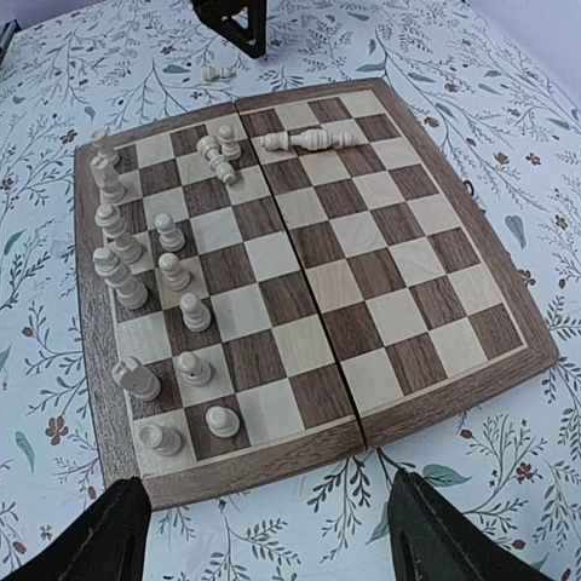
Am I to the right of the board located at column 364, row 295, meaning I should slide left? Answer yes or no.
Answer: no
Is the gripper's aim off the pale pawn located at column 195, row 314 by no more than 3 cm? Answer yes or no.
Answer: no
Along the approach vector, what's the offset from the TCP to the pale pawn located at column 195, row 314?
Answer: The pale pawn located at column 195, row 314 is 13.4 cm ahead.
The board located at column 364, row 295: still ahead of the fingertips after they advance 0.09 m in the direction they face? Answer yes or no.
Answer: yes
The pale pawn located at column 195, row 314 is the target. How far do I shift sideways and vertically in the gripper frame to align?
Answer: Go 3.6 cm left and 2.1 cm down.
